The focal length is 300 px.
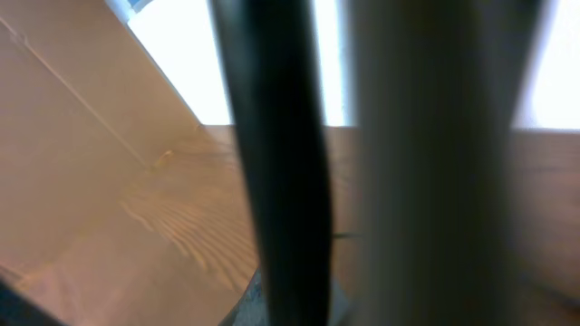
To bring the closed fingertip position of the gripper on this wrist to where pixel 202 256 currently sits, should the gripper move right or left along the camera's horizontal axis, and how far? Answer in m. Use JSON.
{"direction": "left", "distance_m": 0.139}

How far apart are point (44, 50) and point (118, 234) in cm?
46.9

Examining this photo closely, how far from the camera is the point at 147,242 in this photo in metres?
0.591

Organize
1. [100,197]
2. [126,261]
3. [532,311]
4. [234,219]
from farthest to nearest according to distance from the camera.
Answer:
[100,197] → [126,261] → [234,219] → [532,311]

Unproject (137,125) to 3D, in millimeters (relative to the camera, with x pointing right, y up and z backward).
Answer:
(-432, 104, -844)

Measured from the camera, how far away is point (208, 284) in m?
0.429

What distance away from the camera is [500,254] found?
0.940ft

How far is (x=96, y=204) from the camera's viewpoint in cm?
79.6

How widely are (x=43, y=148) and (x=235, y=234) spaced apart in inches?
22.53

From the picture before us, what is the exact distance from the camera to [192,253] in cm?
50.1

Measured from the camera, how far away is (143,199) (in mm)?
753

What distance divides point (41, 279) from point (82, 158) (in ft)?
0.977

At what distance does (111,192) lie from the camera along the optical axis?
2.683 ft

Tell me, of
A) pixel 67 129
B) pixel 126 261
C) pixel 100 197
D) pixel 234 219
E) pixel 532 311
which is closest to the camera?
pixel 532 311

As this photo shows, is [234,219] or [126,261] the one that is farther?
[126,261]

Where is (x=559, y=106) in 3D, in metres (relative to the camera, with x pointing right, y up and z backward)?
(0.314, 0.063, -0.335)

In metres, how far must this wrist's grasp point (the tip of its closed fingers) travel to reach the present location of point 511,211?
0.322

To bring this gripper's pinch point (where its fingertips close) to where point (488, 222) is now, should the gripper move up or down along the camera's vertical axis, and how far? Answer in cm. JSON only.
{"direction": "down", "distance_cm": 3.1}

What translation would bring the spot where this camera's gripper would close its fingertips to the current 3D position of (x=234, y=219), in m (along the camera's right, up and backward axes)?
(-0.093, -0.068, -0.422)

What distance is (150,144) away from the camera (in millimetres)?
877

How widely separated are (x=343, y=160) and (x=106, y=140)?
66.9 centimetres

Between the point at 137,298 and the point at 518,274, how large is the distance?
51.8 centimetres

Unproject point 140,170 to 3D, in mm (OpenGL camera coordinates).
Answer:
(-432, -28, -866)

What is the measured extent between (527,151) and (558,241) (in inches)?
4.95

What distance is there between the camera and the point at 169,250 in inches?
21.03

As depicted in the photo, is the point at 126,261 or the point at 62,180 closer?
the point at 126,261

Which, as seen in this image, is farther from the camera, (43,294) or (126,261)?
(43,294)
